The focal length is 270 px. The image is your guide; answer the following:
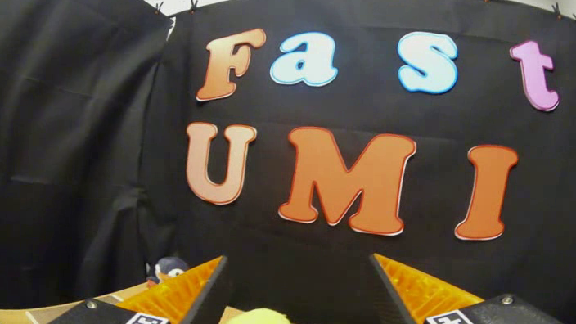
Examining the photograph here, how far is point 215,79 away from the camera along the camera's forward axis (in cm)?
99.2

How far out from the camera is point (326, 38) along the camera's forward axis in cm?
83.8

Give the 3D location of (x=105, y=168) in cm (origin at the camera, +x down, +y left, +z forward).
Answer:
(4.4, 77.9, 96.0)

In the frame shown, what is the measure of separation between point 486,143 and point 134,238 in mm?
1368

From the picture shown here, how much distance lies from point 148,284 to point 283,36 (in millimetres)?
1077

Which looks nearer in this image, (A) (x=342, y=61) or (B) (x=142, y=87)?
(A) (x=342, y=61)

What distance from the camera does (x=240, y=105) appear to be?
3.050ft

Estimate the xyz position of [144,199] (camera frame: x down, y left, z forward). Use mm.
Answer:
(192, 628, 1049)

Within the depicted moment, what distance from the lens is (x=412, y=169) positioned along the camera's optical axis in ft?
2.27

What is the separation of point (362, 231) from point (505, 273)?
0.50m

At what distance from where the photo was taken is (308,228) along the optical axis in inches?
30.72

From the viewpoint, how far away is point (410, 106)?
71.1 centimetres

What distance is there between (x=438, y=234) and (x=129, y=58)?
1.46 metres

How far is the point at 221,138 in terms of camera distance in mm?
939

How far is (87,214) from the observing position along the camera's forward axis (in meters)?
0.87

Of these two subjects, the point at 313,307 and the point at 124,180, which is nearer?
the point at 313,307

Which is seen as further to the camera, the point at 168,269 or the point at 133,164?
the point at 133,164

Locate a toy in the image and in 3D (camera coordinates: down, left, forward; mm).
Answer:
(169, 268), at (335, 324, 629)
